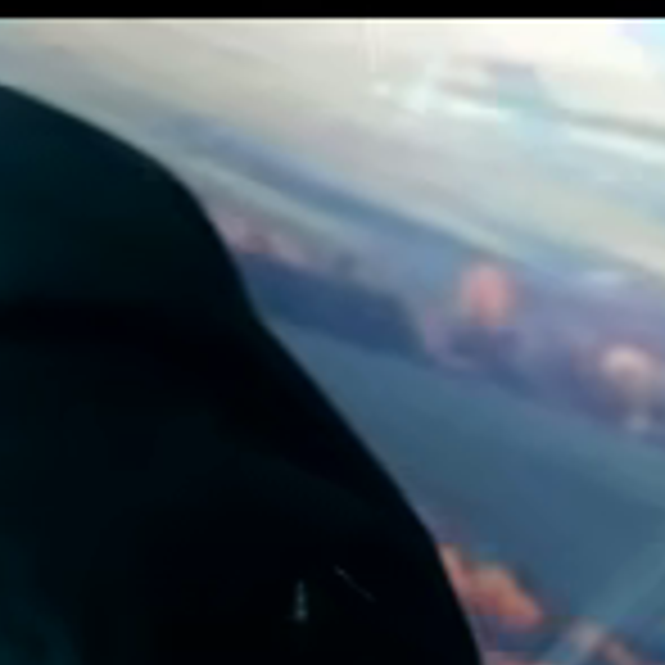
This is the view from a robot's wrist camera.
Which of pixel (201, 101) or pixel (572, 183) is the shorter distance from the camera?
pixel (572, 183)

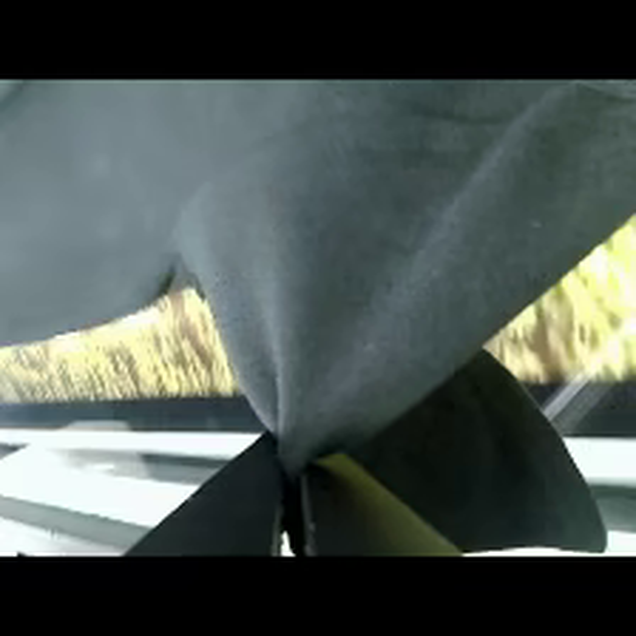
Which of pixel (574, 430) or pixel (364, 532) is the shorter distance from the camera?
pixel (364, 532)

